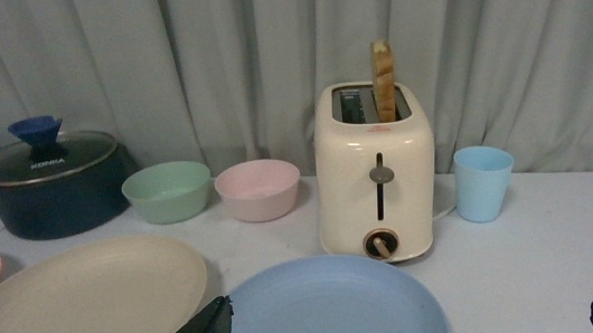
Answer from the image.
Q1. In the camera image, which way does the gripper travel when it goes straight from the light blue cup over to the cream toaster: left or right? Return JSON.
A1. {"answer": "left"}

Q2. Putting the cream toaster into the spot the light blue cup currently occupies means moving it which way in the image, left or right? Return JSON.
A2. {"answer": "right"}

Q3. Someone sharing the camera's viewpoint is told to glance toward the beige plate seen at x=91, y=311. With 12 o'clock straight ahead, should they glance nearer 3 o'clock or 9 o'clock? Return JSON.
A3. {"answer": "9 o'clock"}

